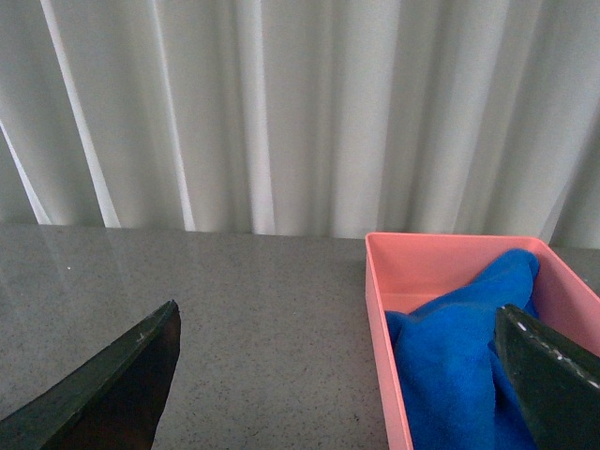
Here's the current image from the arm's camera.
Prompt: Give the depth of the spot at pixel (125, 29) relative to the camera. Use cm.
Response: 60.1

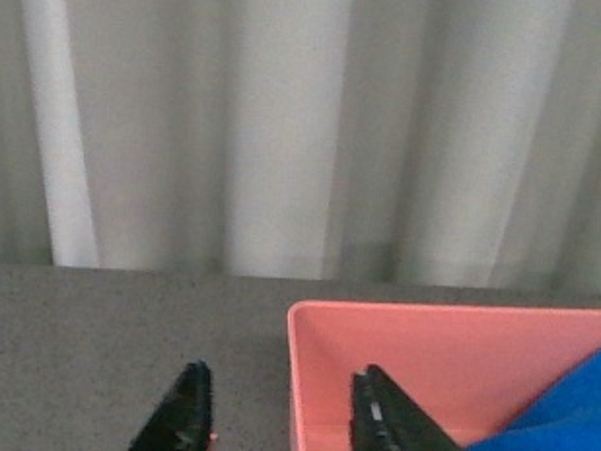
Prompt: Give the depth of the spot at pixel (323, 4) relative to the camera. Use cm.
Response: 55.0

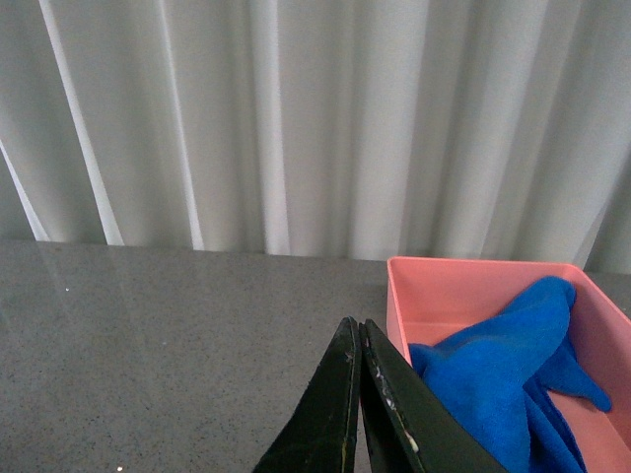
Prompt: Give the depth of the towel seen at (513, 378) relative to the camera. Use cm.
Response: 34.2

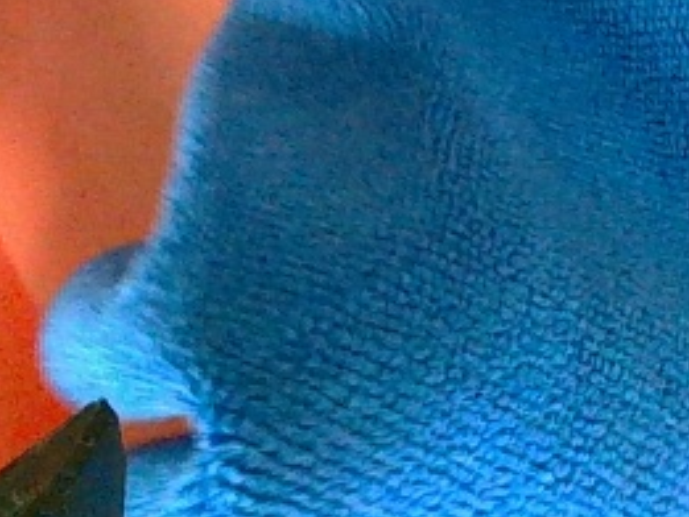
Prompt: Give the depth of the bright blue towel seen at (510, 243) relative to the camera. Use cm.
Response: 15.8

